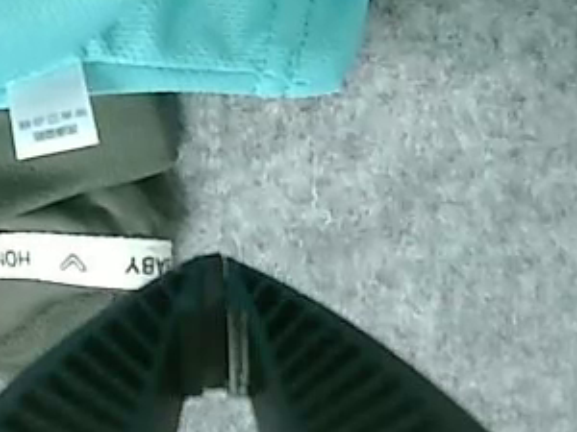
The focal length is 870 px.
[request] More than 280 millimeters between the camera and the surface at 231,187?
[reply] no
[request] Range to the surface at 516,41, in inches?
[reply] It's about 6.7 inches away.
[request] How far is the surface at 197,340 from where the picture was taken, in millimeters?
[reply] That's 115 millimeters.
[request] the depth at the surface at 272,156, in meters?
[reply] Roughly 0.181 meters from the viewpoint.
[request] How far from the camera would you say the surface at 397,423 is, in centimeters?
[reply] About 9.3 centimeters from the camera.
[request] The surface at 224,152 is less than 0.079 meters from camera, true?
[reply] no
